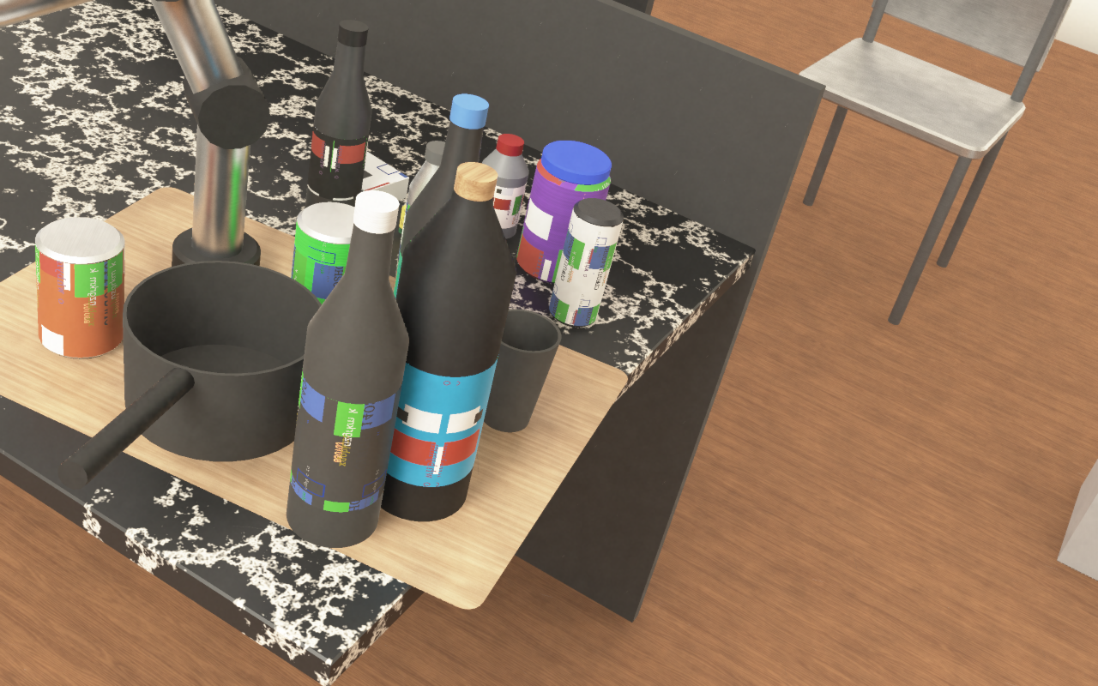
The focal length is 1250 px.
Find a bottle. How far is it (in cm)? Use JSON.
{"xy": [449, 347], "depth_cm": 94.7}
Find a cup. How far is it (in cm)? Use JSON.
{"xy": [521, 369], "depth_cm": 111.8}
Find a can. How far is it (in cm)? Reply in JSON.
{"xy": [80, 287], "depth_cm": 108.2}
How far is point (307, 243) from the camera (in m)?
1.186
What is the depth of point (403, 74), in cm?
172.5
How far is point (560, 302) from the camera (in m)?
1.324
